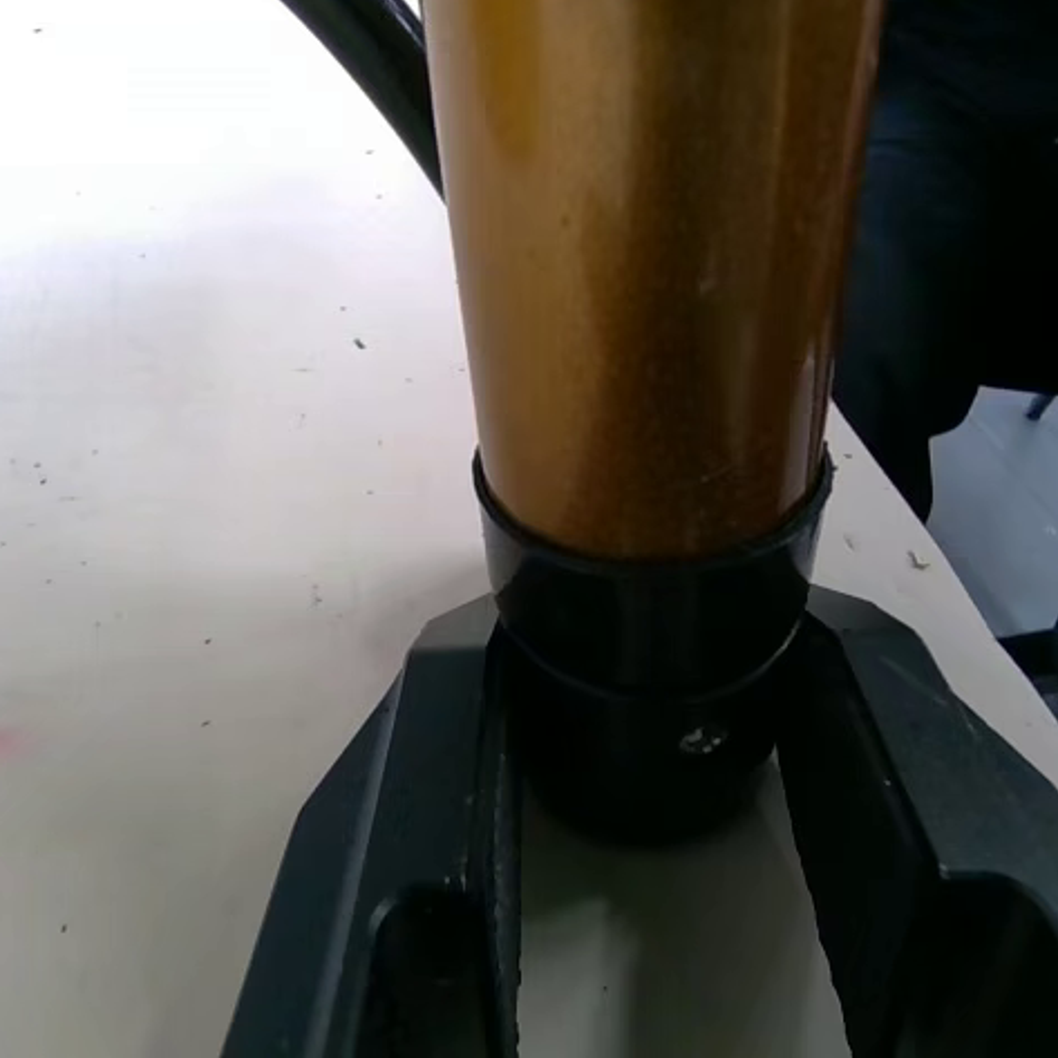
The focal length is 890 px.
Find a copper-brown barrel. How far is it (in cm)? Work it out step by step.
Position in the image: (663, 397)
Edges: (459, 271), (839, 271)
Span in the image = 839 - 459 = 380 px
True span ≈ 2.6 cm
Distance from the camera = focal length · true span / span in the image = 890 · 2.6 / 380 = 6.1 cm
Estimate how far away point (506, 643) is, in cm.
8.0
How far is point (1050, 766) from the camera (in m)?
0.097
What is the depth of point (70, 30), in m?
0.271
